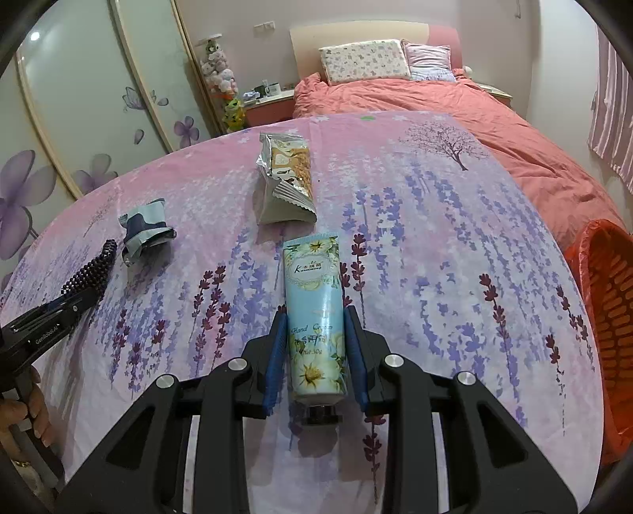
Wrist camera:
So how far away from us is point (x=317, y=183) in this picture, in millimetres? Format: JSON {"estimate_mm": 217}
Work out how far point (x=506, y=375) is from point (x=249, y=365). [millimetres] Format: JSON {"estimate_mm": 126}
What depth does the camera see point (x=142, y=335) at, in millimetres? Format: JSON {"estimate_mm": 142}
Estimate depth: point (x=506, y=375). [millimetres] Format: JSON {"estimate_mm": 88}
